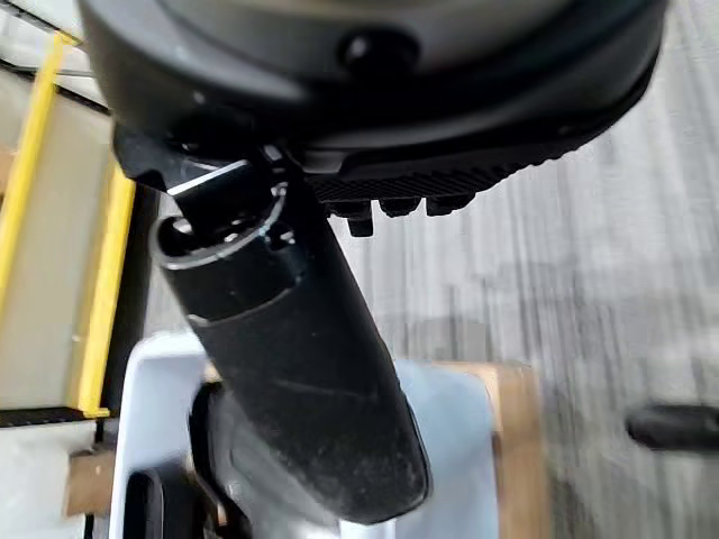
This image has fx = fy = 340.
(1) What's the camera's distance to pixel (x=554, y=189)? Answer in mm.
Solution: 573mm.
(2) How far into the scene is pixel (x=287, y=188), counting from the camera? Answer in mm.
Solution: 53mm.
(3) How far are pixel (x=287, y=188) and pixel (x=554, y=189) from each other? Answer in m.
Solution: 0.641m.
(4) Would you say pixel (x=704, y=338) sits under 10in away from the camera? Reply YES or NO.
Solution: NO.
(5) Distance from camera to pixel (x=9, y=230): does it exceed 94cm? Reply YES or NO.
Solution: YES.
